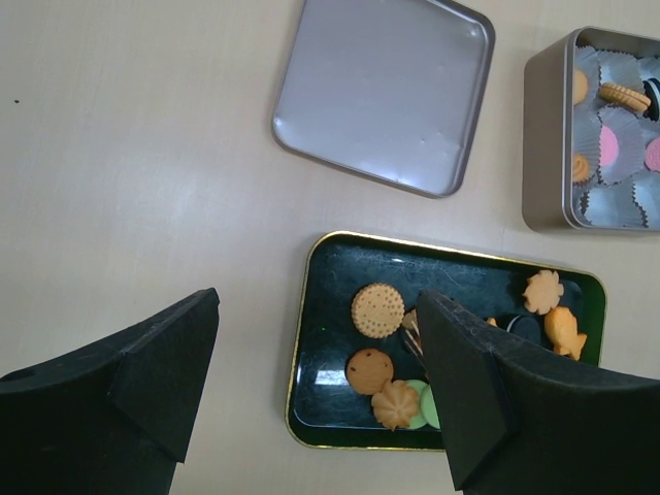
Query: If the paper cup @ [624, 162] were slid straight up to the top edge of the photo, would it still be in the left half?
1) yes
2) no
Result: 2
Query: If I drag the green cookie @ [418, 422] straight toward the paper cup, which way does it move in the image, right or left?
1) left
2) right
Result: 2
